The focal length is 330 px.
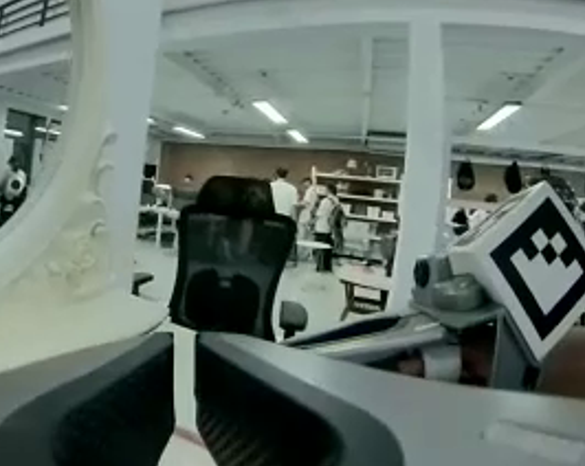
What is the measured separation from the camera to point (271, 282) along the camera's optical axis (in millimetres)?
1390

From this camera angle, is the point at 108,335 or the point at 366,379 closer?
the point at 366,379

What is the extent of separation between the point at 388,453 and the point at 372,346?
121mm

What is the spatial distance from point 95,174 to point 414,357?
1.731 feet

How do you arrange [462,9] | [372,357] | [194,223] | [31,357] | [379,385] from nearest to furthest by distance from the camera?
1. [379,385]
2. [372,357]
3. [31,357]
4. [194,223]
5. [462,9]

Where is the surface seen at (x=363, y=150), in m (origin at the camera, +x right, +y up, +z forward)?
(1.292, 1.411, 5.925)

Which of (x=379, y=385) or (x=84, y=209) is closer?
(x=379, y=385)

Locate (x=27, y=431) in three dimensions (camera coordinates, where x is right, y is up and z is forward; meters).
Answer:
(-0.048, -0.043, 0.048)

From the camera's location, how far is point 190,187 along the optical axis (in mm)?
4914

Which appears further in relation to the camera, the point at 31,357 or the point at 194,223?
the point at 194,223

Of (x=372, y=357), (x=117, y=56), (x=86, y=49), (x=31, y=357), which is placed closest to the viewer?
(x=372, y=357)

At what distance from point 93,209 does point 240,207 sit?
949mm

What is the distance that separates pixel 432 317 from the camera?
0.203m

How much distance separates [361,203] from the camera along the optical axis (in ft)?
19.761

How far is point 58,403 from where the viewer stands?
2.32 inches

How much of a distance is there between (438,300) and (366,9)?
2.600 metres

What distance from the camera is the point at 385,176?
595.6 cm

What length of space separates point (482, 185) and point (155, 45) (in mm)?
3072

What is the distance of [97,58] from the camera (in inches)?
17.27

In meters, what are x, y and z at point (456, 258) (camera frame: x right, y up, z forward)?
(0.100, -0.017, 0.208)

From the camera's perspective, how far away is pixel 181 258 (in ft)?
4.585

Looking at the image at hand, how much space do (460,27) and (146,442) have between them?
283.2 centimetres

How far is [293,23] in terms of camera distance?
7.533 feet
